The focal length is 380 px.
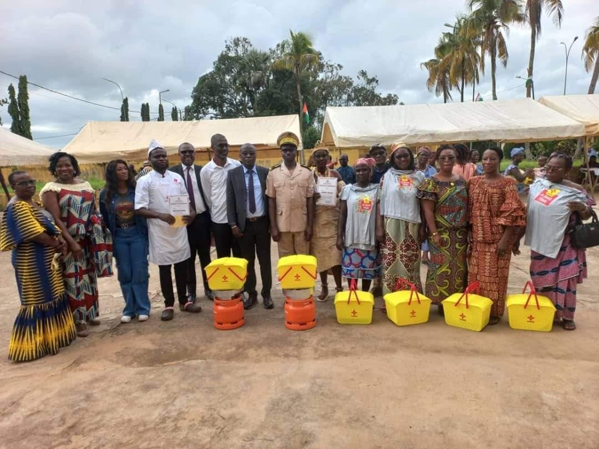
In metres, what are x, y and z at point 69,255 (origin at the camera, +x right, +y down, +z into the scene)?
(-2.06, 0.28, 3.37)

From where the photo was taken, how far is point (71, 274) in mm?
3418

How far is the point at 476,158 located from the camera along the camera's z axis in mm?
8062

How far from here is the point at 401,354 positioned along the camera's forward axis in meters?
2.90

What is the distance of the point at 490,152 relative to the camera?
3285 mm

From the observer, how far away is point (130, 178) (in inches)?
147

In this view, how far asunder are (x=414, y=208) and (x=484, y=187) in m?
0.62

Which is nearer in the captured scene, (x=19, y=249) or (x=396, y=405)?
(x=396, y=405)

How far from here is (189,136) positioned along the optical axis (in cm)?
1339

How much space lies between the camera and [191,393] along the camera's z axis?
8.16 feet

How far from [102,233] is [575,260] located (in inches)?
167

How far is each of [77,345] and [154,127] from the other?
12074mm

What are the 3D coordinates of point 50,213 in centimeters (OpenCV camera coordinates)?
(-214, -9, 324)

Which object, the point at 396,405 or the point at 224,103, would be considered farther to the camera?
the point at 224,103

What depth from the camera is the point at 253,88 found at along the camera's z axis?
32781mm

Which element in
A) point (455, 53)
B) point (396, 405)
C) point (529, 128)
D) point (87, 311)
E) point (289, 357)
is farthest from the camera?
point (455, 53)

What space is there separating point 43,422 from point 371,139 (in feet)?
31.1

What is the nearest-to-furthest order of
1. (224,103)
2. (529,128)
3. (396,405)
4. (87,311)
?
(396,405) < (87,311) < (529,128) < (224,103)

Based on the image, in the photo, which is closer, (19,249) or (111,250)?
(19,249)

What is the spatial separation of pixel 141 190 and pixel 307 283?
1.81m

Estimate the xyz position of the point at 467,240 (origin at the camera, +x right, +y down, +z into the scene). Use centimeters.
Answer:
(158, 15, 353)

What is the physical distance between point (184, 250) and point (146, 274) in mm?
456

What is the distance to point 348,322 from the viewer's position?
3.56 metres
